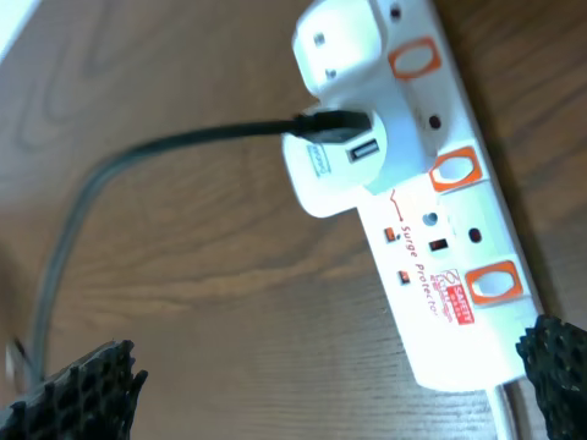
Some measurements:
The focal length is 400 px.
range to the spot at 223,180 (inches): 12
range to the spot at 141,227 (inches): 15
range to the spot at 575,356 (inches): 3
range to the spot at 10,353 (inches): 25
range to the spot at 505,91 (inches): 7
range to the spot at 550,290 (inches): 7
